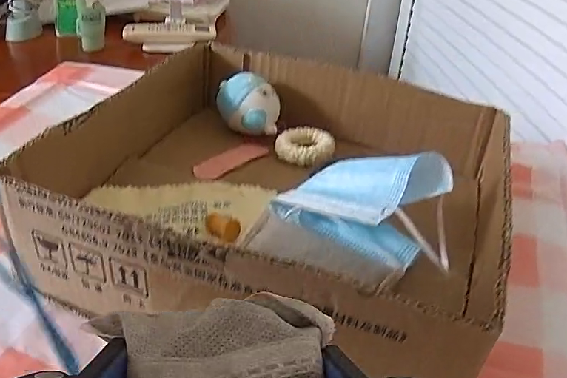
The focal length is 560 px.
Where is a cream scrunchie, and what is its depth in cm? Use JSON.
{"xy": [304, 144], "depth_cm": 42.9}
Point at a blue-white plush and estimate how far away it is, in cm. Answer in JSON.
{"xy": [246, 100], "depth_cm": 41.0}
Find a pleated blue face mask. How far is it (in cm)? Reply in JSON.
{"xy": [349, 201], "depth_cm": 30.4}
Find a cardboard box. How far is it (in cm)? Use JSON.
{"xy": [98, 261], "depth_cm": 26.3}
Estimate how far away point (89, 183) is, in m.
0.356
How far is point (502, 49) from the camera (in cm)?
61.7
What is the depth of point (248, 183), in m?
0.384
